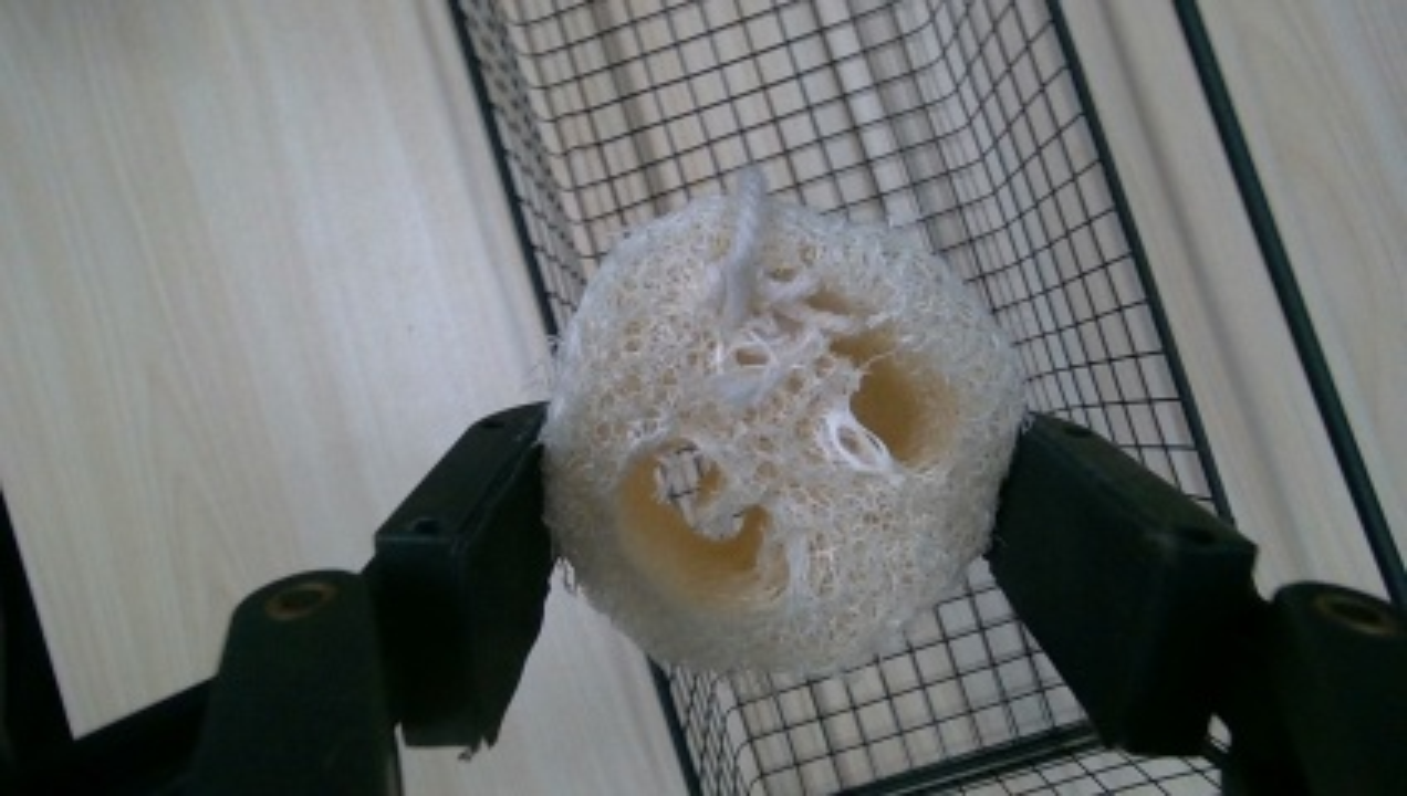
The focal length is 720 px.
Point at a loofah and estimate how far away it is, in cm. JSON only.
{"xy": [778, 432], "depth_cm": 7.5}
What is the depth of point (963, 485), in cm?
7.8
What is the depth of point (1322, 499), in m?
0.24
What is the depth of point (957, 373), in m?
0.07
